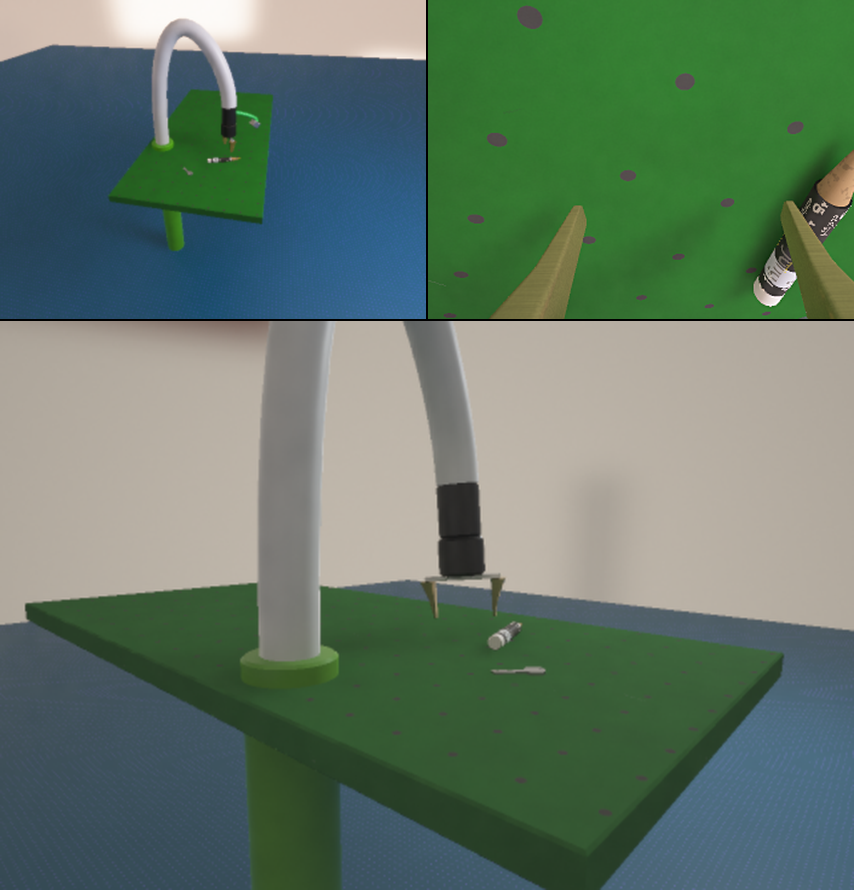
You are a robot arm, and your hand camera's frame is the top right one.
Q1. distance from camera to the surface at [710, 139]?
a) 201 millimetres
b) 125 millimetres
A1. b)

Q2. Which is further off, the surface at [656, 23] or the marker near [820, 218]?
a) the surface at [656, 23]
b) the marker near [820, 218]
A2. b)

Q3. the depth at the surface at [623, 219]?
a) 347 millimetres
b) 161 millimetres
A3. b)

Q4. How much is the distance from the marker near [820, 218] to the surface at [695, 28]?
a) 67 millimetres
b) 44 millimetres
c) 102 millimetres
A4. c)

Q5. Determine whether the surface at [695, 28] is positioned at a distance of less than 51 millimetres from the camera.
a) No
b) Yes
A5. a)

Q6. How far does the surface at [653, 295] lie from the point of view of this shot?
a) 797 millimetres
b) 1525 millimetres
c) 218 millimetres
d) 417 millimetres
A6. c)

